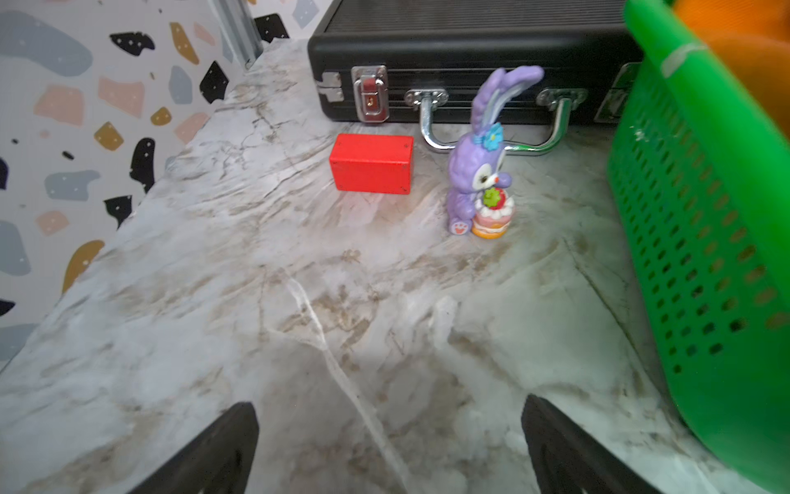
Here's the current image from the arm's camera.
| alignment offset from the gripper axis to the basket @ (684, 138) | 12 centimetres to the right, 8 centimetres up |
| axial distance tip to the basket | 6 centimetres |
